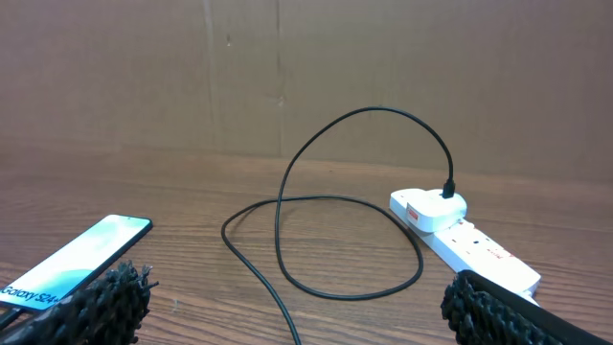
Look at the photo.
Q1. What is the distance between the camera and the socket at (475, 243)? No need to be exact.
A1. 359 millimeters

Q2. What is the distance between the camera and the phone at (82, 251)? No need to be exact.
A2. 375 millimeters

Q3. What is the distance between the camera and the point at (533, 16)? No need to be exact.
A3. 480 millimeters

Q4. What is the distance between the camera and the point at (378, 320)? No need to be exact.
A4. 296 millimeters

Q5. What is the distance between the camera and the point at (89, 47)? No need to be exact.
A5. 643 millimeters

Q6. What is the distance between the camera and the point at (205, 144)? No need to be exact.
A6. 682 millimeters

